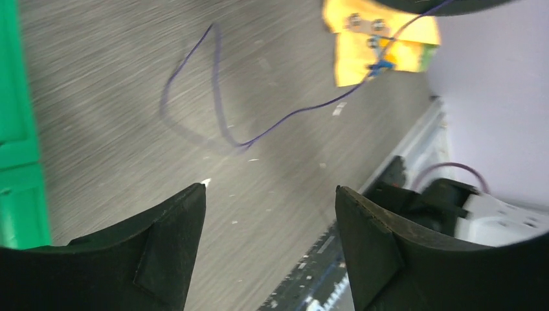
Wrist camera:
(1) Should the end effector go left or right so it's aligned with the yellow cloth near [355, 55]?
Solution: right
(2) What's the approach-axis offset to the yellow cloth from the fingertips? In cm, please. Leave out the unit.
Solution: 30.6
